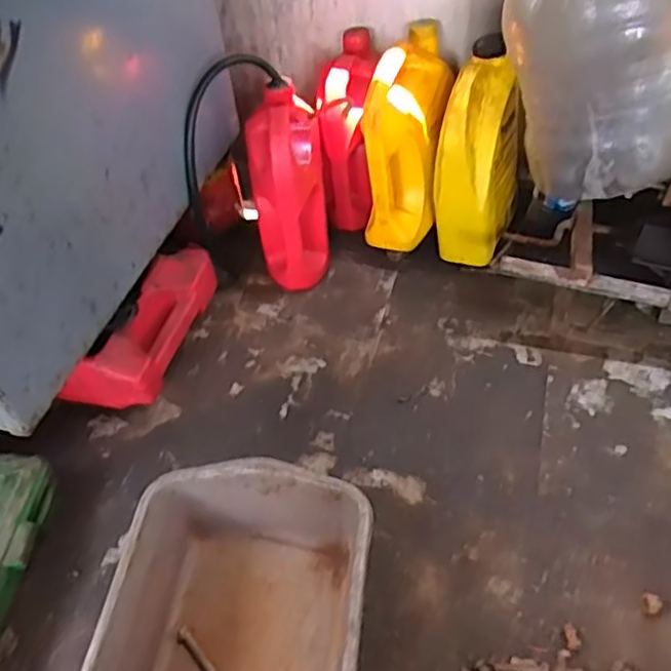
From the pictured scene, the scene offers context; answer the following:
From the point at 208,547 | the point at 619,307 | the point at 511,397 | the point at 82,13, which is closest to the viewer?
the point at 82,13

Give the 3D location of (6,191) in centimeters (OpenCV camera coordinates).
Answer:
(-32.4, -14.2, 67.1)

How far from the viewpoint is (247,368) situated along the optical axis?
1049 mm

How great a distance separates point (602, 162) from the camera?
858mm

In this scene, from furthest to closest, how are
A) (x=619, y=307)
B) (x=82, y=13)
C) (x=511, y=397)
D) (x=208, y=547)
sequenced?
1. (x=619, y=307)
2. (x=511, y=397)
3. (x=208, y=547)
4. (x=82, y=13)

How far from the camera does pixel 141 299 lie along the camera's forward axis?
1.016 m

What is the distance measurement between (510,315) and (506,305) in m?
0.023

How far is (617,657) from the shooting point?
0.736 meters

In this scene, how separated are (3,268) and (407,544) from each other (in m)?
0.558

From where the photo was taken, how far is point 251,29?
3.860 ft

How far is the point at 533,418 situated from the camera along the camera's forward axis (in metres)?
0.957

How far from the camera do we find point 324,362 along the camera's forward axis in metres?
1.054

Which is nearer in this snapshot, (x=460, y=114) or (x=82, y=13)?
(x=82, y=13)

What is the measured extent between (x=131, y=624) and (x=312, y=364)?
460 mm

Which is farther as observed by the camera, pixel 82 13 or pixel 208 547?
pixel 208 547

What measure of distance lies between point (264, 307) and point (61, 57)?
20.34 inches

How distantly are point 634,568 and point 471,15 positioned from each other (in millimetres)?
824

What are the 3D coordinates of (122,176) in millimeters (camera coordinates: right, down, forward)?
(-267, -199, 853)

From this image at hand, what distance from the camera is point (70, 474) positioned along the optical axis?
3.097ft

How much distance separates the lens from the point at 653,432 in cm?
92.2

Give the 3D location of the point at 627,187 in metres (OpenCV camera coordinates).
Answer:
(0.375, -0.190, 0.873)

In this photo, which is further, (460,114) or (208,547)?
(460,114)

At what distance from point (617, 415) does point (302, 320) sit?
1.625 ft
